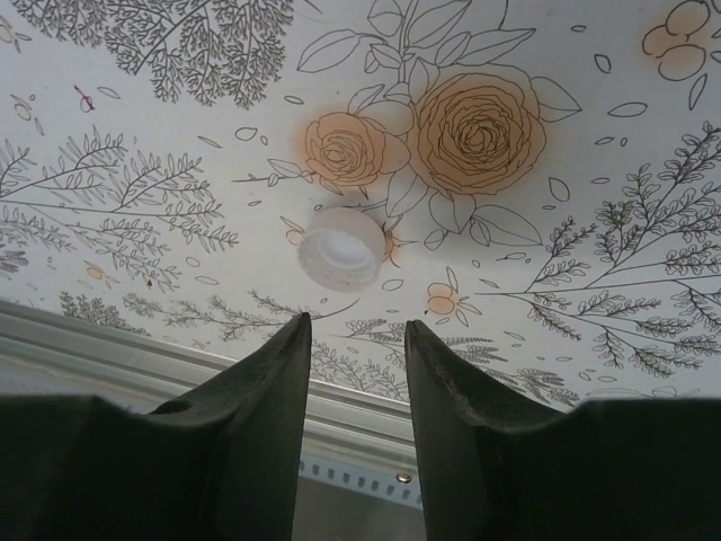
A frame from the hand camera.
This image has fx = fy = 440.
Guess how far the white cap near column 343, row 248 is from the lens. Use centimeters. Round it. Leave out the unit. 17
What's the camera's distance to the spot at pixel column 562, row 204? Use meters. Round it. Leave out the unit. 0.14
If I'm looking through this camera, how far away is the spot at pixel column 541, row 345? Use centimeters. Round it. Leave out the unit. 18
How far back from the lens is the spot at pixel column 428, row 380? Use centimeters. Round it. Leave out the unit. 9
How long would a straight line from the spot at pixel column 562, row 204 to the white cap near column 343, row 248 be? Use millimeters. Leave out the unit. 78
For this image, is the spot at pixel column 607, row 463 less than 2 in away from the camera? yes
